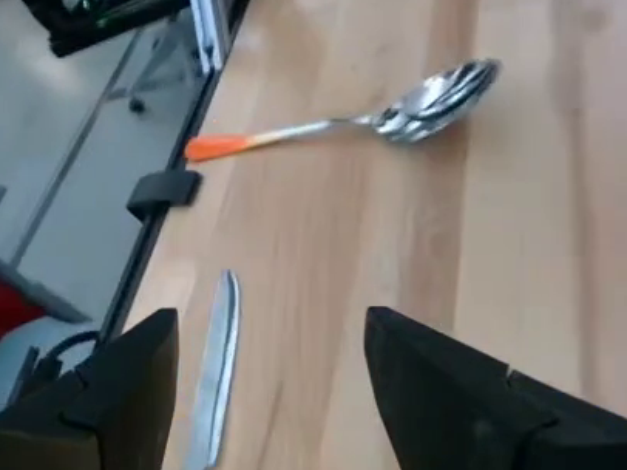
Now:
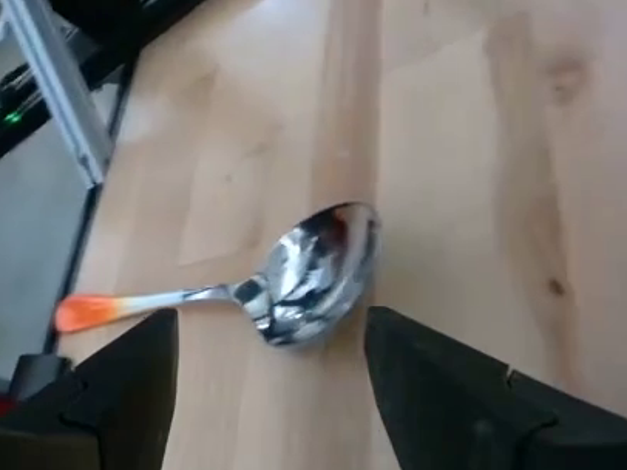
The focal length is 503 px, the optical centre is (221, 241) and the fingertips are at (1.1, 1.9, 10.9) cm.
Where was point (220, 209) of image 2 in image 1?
[347, 83]
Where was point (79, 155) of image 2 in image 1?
[205, 44]
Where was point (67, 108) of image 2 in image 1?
[207, 3]
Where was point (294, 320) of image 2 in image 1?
[415, 129]
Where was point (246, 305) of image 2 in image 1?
[380, 125]
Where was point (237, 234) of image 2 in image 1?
[364, 94]
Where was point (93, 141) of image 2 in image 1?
[219, 36]
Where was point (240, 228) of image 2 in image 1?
[367, 91]
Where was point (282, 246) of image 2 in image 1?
[420, 86]
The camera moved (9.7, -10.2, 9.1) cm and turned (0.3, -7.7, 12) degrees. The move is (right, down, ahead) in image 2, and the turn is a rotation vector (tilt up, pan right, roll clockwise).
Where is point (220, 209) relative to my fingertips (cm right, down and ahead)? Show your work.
Same point in image 1: (347, 83)
Lens distortion: small
With the camera's turn undone = (347, 83) rotated by (-0.3, 7.7, -12) degrees = (383, 49)
Parallax in x = 383 − 220 = 163 px
Pixels from centre = 383 − 221 = 162 px
Depth = (focal length × move right − pixels from centre × move ahead) / parallax = (503 × 9.7 − 162 × 9.1) / 163 = (4879.1 − 1474.2) / 163 = 3404.9 / 163 = 20.9 cm
Right of the camera = (x − centre x) × depth / focal length = (220 − 221) × 20.9 / 503 = 0.0 cm
Down from the camera = (y − centre y) × depth / focal length = (209 − 241) × 20.9 / 503 = -1.3 cm
Offset = (right, down, depth) − fingertips = (0.0, -1.3, 20.9) − (1.1, 1.9, 10.9) = (-1.1, -3.2, 10.0) cm
Between the fingers? no
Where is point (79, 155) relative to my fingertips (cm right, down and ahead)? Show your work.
Same point in image 1: (205, 44)
Lens distortion: small
With the camera's turn undone = (205, 44) rotated by (-0.3, 7.7, -12) degrees = (232, 48)
Parallax in x = 232 − 79 = 153 px
Pixels from centre = 232 − 221 = 11 px
Depth = (focal length × move right − pixels from centre × move ahead) / parallax = (503 × 9.7 − 11 × 9.1) / 153 = (4879.1 − 100.1) / 153 = 4779 / 153 = 31.2 cm
Right of the camera = (x − centre x) × depth / focal length = (79 − 221) × 31.2 / 503 = -8.8 cm
Down from the camera = (y − centre y) × depth / focal length = (155 − 241) × 31.2 / 503 = -5.3 cm
Offset = (right, down, depth) − fingertips = (-8.8, -5.3, 31.2) − (1.1, 1.9, 10.9) = (-9.9, -7.2, 20.3) cm
Between the fingers? no
